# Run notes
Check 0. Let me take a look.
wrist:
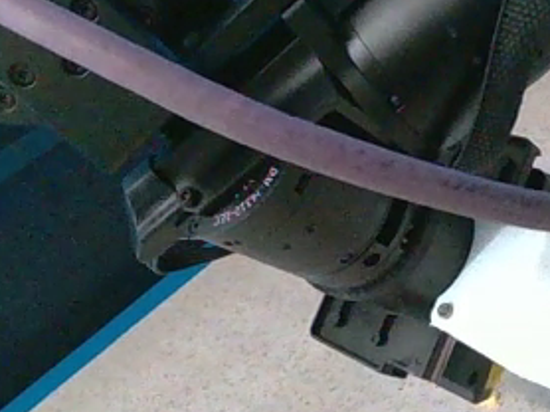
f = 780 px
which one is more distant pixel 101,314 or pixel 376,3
pixel 101,314

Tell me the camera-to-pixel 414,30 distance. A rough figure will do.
approx. 19 centimeters

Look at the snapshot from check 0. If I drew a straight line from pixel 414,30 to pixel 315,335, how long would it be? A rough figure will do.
approx. 16 centimeters

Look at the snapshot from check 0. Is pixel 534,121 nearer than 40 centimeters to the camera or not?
no

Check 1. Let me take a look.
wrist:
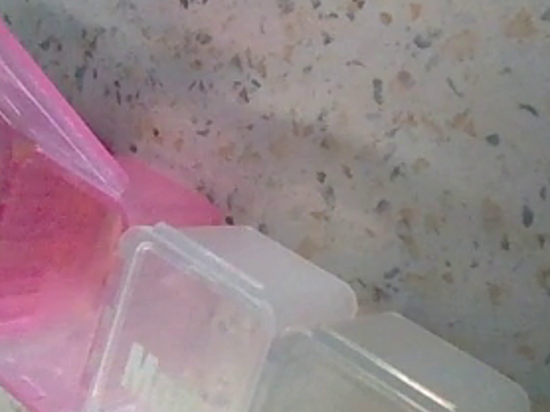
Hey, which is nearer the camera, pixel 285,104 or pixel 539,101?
pixel 539,101

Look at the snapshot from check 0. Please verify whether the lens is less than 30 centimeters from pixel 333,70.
yes

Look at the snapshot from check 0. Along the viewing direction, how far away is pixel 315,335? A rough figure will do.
approx. 32 centimeters

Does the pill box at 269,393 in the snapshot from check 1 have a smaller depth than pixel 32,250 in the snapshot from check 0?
yes

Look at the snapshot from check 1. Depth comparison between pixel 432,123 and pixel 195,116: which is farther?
pixel 195,116

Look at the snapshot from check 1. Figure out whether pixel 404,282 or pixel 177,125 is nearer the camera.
pixel 404,282

